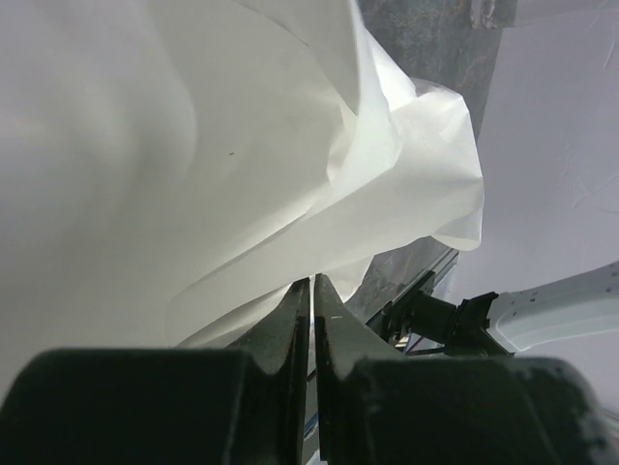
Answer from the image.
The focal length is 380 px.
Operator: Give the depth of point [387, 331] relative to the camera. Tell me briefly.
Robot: I'd say 51.3 cm.
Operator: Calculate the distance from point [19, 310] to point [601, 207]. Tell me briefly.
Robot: Around 82.4 cm, point to point.
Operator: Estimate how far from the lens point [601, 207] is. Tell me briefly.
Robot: Point [601, 207] sits about 67.2 cm away.
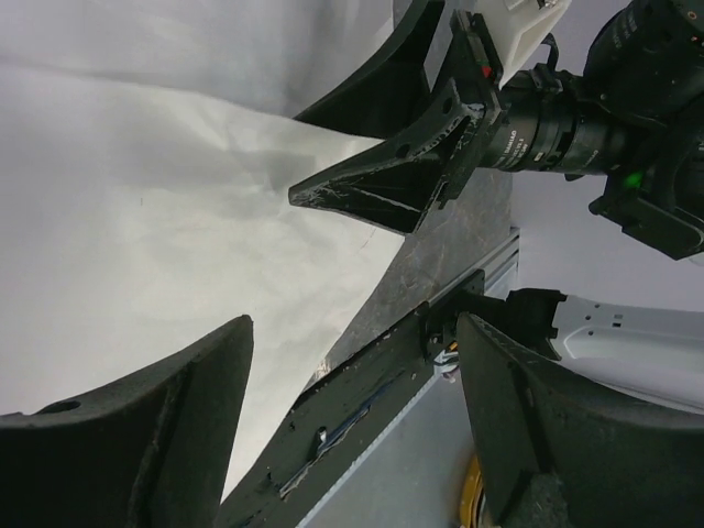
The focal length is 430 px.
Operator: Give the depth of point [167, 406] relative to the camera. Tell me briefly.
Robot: I'd say 8.1 cm.
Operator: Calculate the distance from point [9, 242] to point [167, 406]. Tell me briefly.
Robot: Around 16.0 cm, point to point.
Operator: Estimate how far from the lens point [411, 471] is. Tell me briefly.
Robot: Point [411, 471] sits about 58.7 cm away.
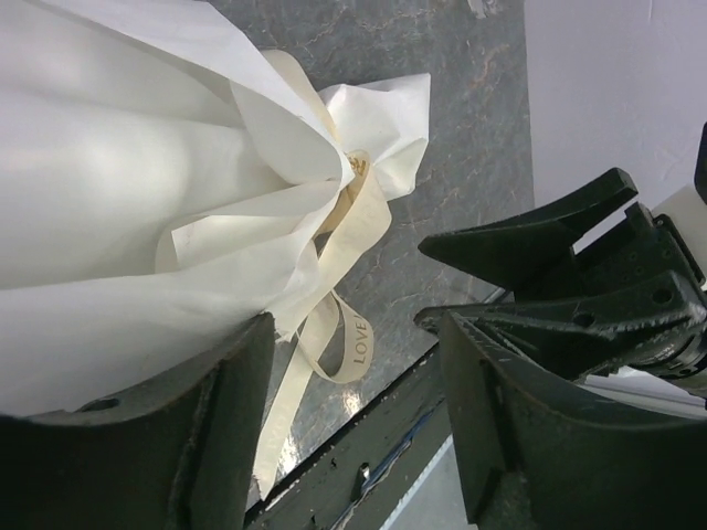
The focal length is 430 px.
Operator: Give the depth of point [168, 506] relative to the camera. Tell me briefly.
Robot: I'd say 6.9 cm.
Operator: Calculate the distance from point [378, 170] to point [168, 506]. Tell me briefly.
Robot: Around 25.1 cm, point to point.
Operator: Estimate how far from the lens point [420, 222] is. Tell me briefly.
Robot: Point [420, 222] sits about 44.2 cm away.
